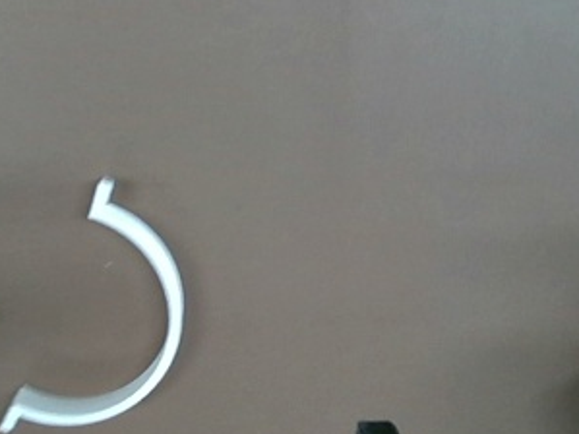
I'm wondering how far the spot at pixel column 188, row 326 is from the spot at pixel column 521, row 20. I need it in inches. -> 12.5
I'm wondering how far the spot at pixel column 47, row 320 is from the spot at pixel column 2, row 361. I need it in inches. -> 1.8
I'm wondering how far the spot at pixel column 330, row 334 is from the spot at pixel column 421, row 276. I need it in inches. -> 3.1
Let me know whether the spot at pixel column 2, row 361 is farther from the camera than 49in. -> no
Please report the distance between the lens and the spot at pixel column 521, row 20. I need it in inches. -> 20.9
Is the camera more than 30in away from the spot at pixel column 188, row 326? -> no
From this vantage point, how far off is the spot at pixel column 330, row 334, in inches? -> 22.3
